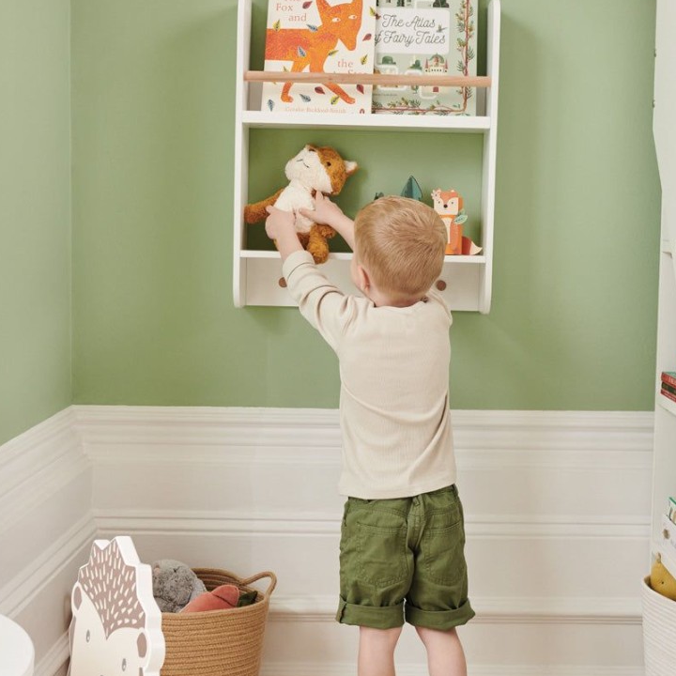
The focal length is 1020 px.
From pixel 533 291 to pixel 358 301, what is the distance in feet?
1.81

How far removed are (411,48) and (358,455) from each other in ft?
3.06

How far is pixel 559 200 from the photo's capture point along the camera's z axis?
8.01 ft

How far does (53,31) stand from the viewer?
2.30 metres

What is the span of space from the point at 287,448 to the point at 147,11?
42.7 inches

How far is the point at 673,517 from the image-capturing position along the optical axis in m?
2.28

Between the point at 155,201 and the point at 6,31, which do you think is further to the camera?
the point at 155,201

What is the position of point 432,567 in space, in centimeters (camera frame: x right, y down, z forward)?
(20, 48, 214)

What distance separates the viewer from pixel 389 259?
204cm

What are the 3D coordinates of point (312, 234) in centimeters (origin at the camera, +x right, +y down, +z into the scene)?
(-6, -23, 230)

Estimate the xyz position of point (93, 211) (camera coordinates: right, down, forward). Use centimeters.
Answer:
(-58, -30, 246)

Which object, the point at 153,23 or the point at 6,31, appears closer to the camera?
the point at 6,31

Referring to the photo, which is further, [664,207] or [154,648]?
[664,207]

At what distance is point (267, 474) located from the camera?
8.19 feet

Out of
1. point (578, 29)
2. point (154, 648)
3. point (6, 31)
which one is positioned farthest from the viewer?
point (578, 29)

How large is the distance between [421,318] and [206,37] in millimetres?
889

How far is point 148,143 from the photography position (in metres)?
2.45

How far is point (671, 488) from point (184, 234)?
131 cm

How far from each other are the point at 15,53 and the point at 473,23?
100 cm

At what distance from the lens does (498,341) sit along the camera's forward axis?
247 cm

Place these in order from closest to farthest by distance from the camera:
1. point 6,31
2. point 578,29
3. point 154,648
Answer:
point 154,648
point 6,31
point 578,29

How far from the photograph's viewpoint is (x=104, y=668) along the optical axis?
1315 mm

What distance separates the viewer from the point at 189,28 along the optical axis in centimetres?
242
